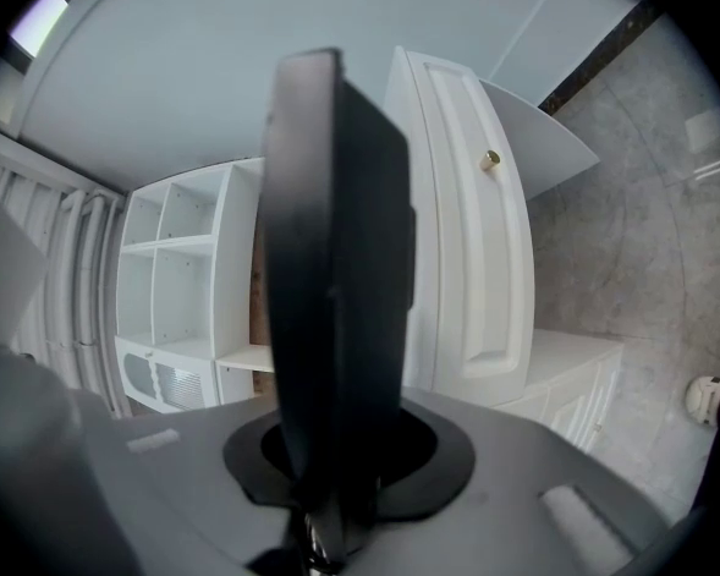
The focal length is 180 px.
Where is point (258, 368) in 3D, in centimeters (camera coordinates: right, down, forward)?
(-30.5, 24.4, 48.8)

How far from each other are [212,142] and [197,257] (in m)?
0.49

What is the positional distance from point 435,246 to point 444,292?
0.05 metres

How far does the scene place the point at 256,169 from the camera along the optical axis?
0.55m

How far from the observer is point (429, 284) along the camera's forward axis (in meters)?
0.19

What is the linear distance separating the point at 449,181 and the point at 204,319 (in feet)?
3.26

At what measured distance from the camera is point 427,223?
19.9cm

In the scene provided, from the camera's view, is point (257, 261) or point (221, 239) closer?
point (221, 239)

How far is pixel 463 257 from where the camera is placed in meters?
0.19

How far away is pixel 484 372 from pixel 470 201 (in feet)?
0.67

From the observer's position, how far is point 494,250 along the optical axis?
193 mm

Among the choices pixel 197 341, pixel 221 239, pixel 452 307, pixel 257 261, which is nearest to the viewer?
pixel 452 307

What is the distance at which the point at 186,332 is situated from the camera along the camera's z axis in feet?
2.08

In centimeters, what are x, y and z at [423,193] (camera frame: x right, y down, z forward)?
(7.6, -11.3, 20.3)

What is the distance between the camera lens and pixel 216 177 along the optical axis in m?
0.53

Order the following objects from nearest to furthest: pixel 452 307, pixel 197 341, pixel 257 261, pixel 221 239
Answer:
1. pixel 452 307
2. pixel 221 239
3. pixel 197 341
4. pixel 257 261

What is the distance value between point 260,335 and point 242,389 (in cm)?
25.5

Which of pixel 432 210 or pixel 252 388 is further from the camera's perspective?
pixel 252 388

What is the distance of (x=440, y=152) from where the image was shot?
19.6 centimetres

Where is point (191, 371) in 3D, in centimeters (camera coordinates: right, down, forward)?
(-56.2, 27.9, 45.3)

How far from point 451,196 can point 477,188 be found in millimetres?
44

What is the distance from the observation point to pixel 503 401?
7.42 inches

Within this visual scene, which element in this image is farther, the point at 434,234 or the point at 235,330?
the point at 235,330
